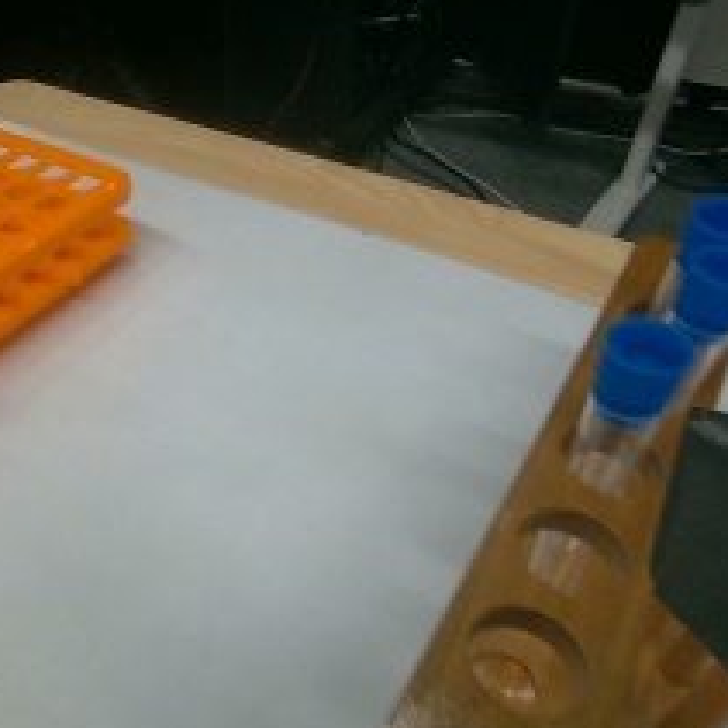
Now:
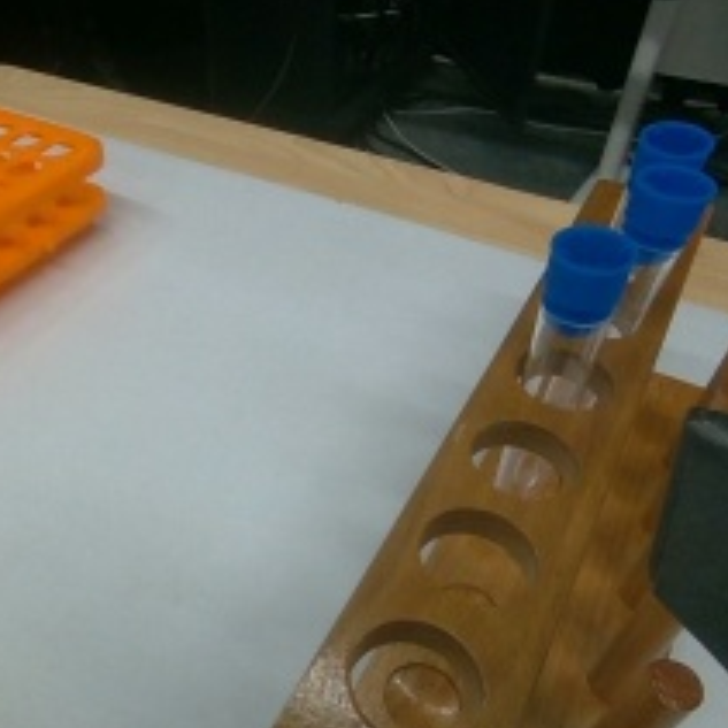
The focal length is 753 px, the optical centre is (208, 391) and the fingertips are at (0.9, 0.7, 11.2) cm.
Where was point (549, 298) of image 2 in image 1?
[600, 389]
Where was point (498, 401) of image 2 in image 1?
[543, 485]
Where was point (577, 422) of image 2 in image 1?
[625, 510]
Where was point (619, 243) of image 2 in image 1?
[674, 338]
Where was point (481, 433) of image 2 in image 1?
[526, 519]
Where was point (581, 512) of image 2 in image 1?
[630, 609]
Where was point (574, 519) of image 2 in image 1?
[625, 620]
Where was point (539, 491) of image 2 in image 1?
[587, 592]
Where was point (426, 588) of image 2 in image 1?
[478, 698]
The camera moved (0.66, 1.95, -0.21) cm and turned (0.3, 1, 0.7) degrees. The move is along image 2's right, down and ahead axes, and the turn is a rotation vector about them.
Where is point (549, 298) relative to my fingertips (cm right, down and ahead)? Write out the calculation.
Same point in image 1: (600, 389)
Lens distortion: small
With the camera's turn undone = (600, 389) rotated by (-0.3, -1, -0.7) degrees = (583, 388)
Parallax in y = 388 - 298 = 90 px
Pixels from centre = 388 - 391 = -3 px
Depth = (focal length · move down - pixels from centre · move ahead) / parallax = (753 · 1.95 - (-3) · (-0.21)) / 90 = (1468.35 - 0.63) / 90 = 1467.72 / 90 = 16.3 cm
Right of the camera = (x - centre x) · depth / focal length = (549 - 208) · 16.3 / 753 = 7.4 cm
Down from the camera = (y - centre y) · depth / focal length = (298 - 391) · 16.3 / 753 = -2.0 cm
From the fingertips = (right, down, depth) - fingertips = (7.4, -2.0, 16.3) - (0.9, 0.7, 11.2) = (6.5, -2.7, 5.1) cm
Between the fingers? no
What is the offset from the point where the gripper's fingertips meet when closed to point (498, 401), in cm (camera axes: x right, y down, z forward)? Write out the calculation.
Same point in image 1: (543, 485)
Lens distortion: small
With the camera's turn undone = (543, 485) rotated by (-0.3, -1, -0.7) degrees = (529, 484)
Parallax in y = 484 - 401 = 83 px
Pixels from centre = 484 - 391 = 93 px
Depth = (focal length · move down - pixels from centre · move ahead) / parallax = (753 · 1.95 - 93 · (-0.21)) / 83 = (1468.35 - (-19.53)) / 83 = 1487.88 / 83 = 17.9 cm
Right of the camera = (x - centre x) · depth / focal length = (498 - 208) · 17.9 / 753 = 6.9 cm
Down from the camera = (y - centre y) · depth / focal length = (401 - 391) · 17.9 / 753 = 0.2 cm
From the fingertips = (right, down, depth) - fingertips = (6.9, 0.2, 17.9) - (0.9, 0.7, 11.2) = (6.0, -0.5, 6.7) cm
Between the fingers? no
